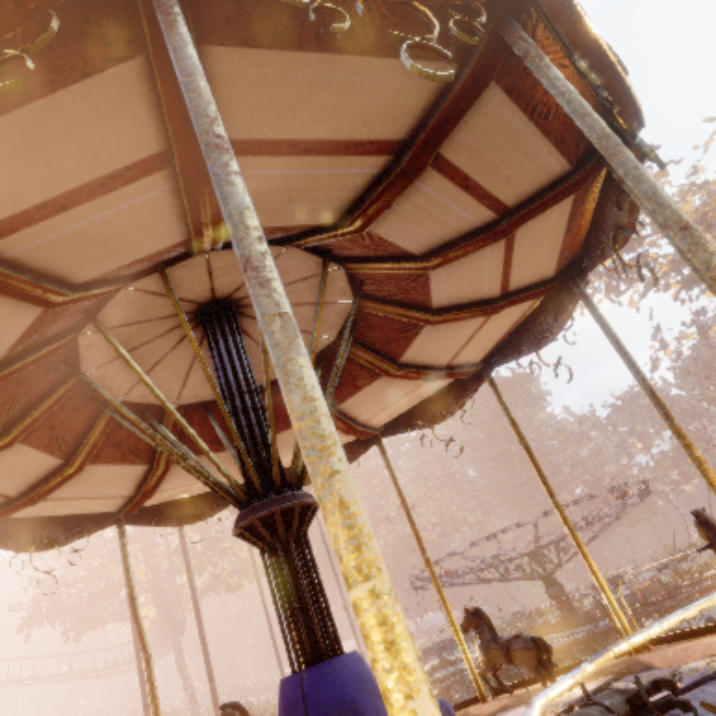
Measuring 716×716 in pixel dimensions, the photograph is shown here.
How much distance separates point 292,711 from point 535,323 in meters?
4.90

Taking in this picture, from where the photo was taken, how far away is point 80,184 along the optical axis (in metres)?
3.02

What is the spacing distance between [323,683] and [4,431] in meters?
3.31

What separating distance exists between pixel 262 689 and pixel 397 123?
62.7 meters

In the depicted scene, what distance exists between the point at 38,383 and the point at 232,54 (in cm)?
355

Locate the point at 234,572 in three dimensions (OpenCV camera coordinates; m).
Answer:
(-8.30, 13.97, 40.48)

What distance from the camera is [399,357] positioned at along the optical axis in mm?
6781

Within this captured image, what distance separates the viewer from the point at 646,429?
84268 millimetres

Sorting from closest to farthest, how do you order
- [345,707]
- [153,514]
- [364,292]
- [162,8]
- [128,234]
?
1. [162,8]
2. [128,234]
3. [345,707]
4. [364,292]
5. [153,514]

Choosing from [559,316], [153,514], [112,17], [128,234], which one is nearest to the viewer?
[112,17]

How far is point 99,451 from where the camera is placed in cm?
627

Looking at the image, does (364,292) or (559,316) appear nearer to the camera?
(364,292)

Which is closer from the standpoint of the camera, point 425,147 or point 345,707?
point 425,147

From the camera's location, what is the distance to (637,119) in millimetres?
4225

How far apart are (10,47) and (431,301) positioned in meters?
4.20

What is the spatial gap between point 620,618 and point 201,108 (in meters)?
6.78

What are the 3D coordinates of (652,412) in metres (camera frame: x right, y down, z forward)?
(38.50, 6.70, 82.83)

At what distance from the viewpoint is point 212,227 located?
3.68 metres

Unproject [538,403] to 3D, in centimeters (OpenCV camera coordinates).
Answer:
(2378, 559, 8220)

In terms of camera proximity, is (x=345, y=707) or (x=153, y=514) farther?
(x=153, y=514)

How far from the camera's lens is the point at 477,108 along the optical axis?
3.68m

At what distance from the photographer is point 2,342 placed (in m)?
3.98

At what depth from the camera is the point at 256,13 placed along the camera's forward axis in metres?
2.64
